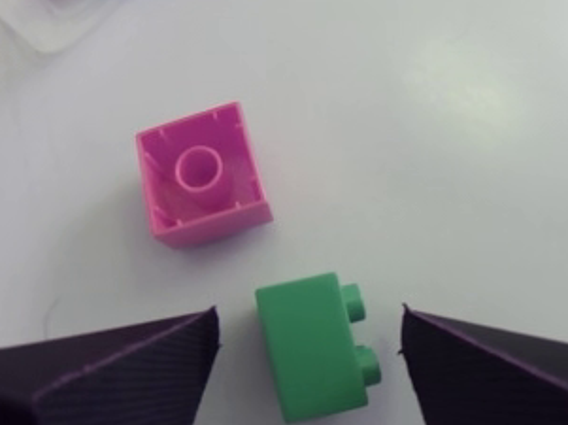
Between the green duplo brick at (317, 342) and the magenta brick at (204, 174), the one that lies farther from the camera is the magenta brick.
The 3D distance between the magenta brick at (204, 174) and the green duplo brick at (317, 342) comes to six centimetres.
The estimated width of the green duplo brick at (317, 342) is two centimetres.
